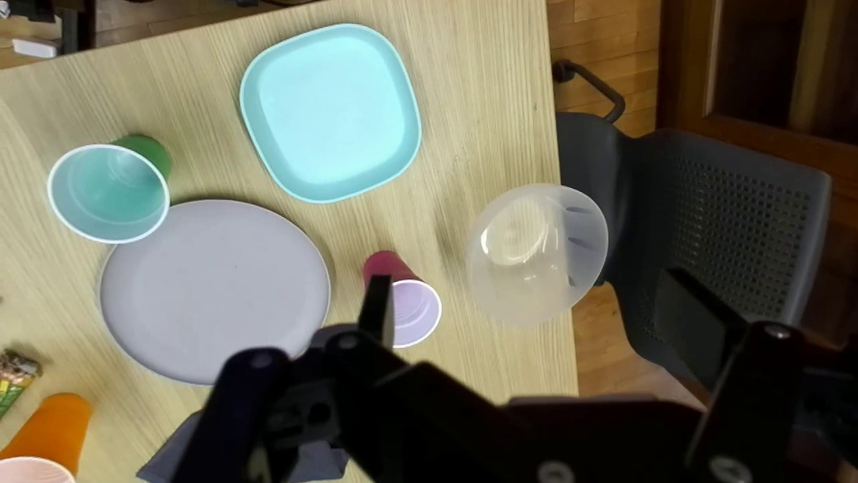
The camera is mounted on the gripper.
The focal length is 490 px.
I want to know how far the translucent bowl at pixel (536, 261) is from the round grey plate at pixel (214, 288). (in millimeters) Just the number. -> 451
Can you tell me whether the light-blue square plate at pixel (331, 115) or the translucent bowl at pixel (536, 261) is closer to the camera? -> light-blue square plate
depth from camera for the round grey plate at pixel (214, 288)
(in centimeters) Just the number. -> 62.1
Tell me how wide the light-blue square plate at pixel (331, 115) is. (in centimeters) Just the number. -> 19.0
